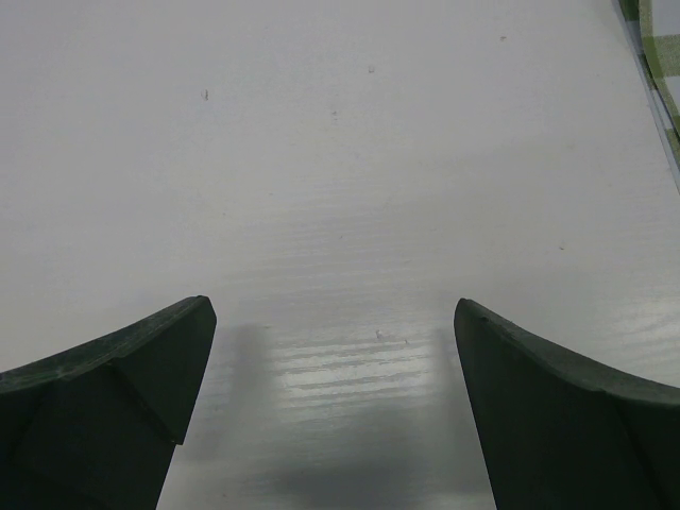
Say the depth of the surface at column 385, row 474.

Approximately 15.9 cm

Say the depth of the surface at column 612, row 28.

Approximately 22.7 cm

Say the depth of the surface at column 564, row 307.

Approximately 17.7 cm

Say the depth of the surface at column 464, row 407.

Approximately 16.6 cm

